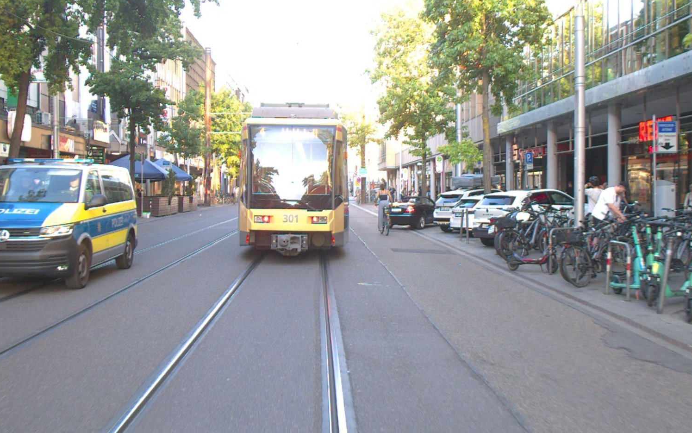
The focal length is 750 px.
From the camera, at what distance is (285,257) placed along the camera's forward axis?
1707cm

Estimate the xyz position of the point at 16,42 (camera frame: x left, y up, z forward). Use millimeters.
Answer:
(10065, 5070, 22621)

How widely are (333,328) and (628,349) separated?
3.17 meters

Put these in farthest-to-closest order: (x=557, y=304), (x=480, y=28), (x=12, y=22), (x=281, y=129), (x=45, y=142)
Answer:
(x=45, y=142) > (x=480, y=28) > (x=12, y=22) > (x=281, y=129) > (x=557, y=304)

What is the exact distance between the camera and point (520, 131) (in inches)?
1372

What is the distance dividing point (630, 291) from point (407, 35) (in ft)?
91.2

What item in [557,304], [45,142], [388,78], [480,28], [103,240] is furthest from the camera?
[388,78]

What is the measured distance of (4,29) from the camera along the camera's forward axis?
70.3ft

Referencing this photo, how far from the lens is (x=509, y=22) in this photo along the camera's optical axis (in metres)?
23.3

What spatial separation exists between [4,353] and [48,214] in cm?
463

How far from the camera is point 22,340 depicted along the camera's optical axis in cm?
783

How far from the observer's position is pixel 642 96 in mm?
21779

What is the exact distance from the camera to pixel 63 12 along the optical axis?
22.3m

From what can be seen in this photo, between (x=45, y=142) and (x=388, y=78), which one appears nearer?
(x=45, y=142)

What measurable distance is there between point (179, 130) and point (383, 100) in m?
21.1

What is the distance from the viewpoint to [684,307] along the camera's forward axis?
10.4 m

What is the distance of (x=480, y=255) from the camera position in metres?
19.4

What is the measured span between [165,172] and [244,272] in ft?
101

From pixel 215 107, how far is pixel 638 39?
170ft

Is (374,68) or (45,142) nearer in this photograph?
(45,142)

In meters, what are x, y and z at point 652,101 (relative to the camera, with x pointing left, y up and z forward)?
(-9.17, 3.28, 22.32)

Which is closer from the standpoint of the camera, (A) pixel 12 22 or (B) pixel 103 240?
(B) pixel 103 240

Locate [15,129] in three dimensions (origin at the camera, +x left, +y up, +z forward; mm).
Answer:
(10392, 2603, 23407)
